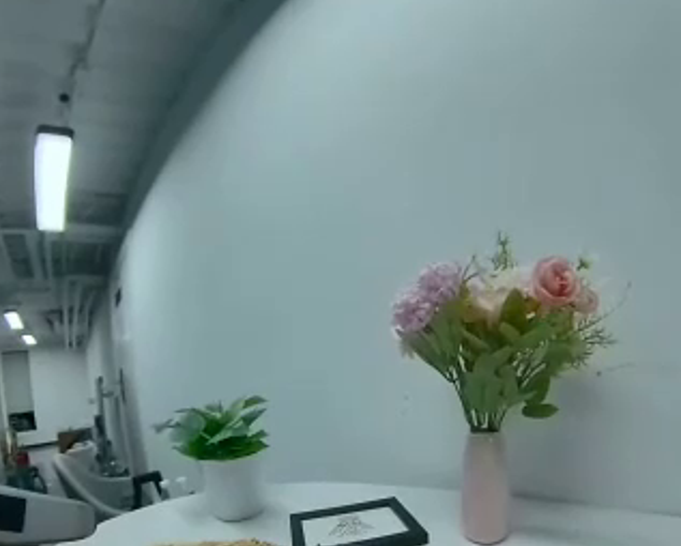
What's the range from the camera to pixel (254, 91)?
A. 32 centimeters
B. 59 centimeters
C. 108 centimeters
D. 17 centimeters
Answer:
C.
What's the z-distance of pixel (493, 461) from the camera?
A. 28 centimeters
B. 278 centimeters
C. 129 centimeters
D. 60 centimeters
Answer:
A.
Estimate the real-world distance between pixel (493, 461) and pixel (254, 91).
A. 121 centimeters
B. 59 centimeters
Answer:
A.
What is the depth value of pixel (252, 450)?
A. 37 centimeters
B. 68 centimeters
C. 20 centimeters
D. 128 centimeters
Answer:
A.
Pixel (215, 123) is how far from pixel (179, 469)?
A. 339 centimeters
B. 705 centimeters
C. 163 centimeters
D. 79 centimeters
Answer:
C.
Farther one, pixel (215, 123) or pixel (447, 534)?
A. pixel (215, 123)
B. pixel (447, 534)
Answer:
A.
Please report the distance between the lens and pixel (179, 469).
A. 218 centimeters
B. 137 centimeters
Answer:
B.
